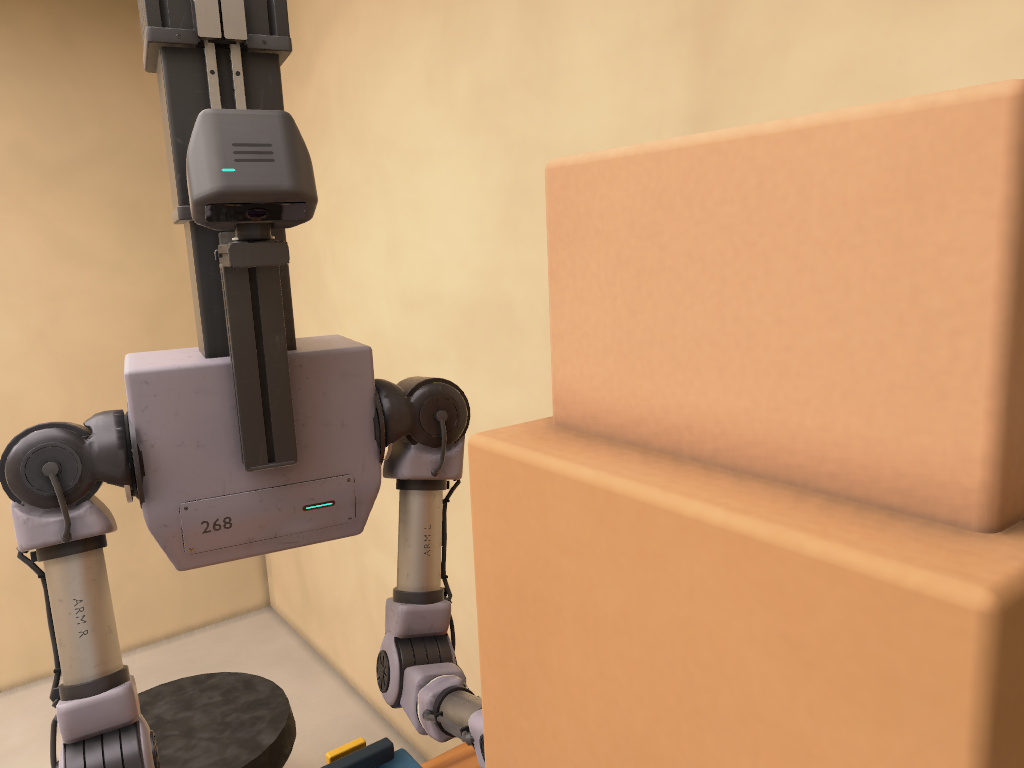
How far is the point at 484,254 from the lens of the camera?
66.14 inches

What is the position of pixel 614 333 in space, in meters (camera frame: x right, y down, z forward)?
(0.067, -0.033, 0.498)

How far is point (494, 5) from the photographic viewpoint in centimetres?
152.9

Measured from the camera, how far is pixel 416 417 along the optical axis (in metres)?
1.002

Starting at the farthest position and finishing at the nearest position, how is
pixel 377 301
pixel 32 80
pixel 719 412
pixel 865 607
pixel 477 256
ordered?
pixel 32 80 > pixel 377 301 > pixel 477 256 > pixel 719 412 > pixel 865 607

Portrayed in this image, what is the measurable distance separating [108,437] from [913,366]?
0.809m

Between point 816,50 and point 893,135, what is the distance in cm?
78.6

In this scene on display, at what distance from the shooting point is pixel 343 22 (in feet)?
6.695

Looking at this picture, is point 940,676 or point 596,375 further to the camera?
point 596,375

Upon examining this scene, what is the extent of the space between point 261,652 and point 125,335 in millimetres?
1313

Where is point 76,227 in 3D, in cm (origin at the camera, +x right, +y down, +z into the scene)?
(-155.2, -55.8, 271.9)

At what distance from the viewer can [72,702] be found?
82.1cm

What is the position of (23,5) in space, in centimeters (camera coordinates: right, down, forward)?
(-163.2, -126.4, 254.9)

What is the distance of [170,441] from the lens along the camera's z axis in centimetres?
87.7

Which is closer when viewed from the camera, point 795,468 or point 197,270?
point 795,468

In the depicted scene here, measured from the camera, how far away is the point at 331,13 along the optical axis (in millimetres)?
2088

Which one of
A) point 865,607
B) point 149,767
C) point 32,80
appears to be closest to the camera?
point 865,607

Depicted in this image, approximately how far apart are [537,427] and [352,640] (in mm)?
2313

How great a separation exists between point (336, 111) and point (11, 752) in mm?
2233

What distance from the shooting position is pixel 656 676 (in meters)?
0.425

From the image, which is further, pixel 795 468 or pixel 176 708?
pixel 176 708

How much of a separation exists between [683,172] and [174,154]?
650 millimetres

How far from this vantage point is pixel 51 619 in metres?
0.859
